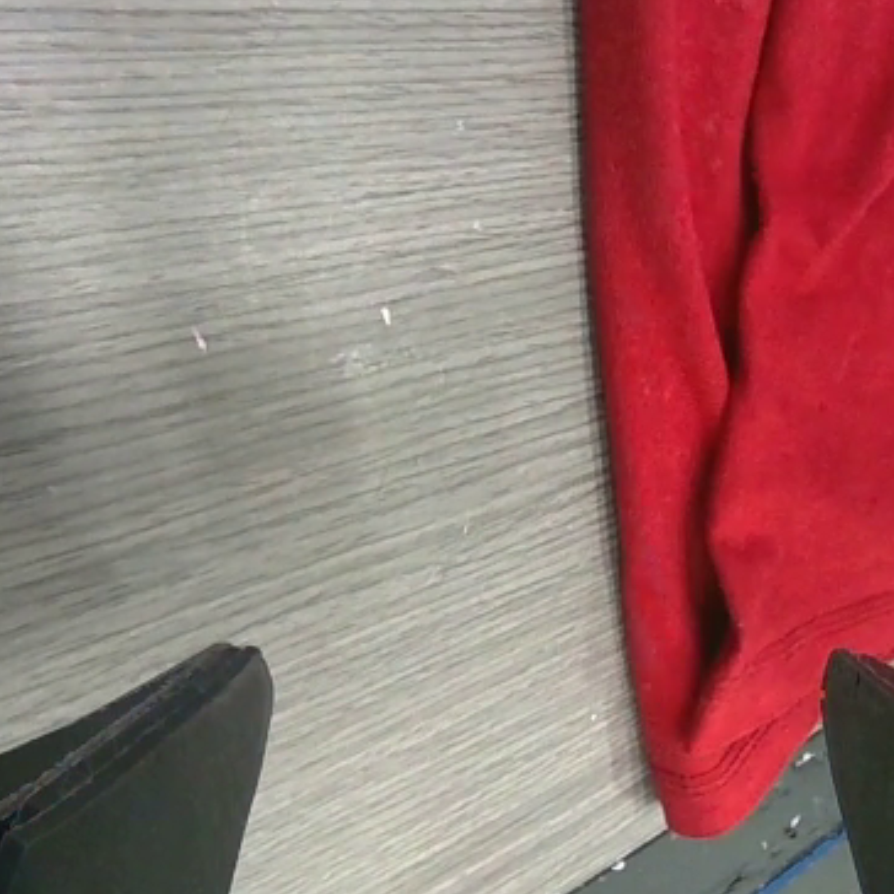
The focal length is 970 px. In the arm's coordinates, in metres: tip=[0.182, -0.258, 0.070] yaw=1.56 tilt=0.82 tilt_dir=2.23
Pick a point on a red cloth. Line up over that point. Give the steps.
Red cloth: pixel (838, 146)
Spot straight below the gripper: (356, 555)
Offset right in the image ≈ 0.121 m
Offset up in the image ≈ 0.074 m
Image right, in the arm's axes = (cos(yaw), sin(yaw)) = (cos(1.56), sin(1.56)) = (0.011, 1.000)
Image up, in the arm's axes = (-sin(yaw), cos(yaw)) = (-1.000, 0.011)
Move = offset right × image right + offset up × image up = 0.121 × (0.011, 1.000) + 0.074 × (-1.000, 0.011) = (-0.073, 0.122) m
Goal = tip + move = (0.182, -0.258) + (-0.073, 0.122) = (0.109, -0.136) m
Distance to move = √((-0.073)² + 0.122²) = 0.142 m
Lined up before moving (within 0.02 m)? 0.142 ≥ 0.02, so no
